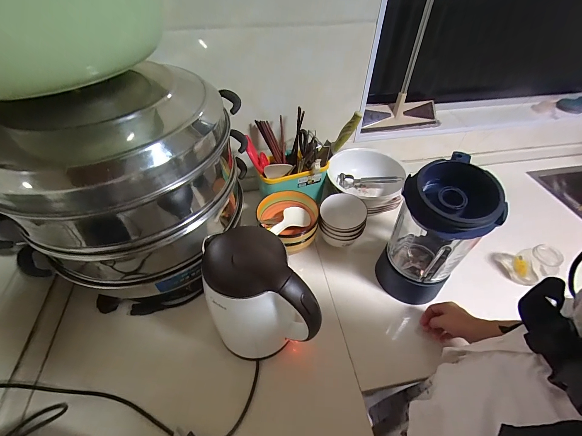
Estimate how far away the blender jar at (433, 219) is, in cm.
57.0
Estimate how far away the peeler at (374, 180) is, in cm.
80.2
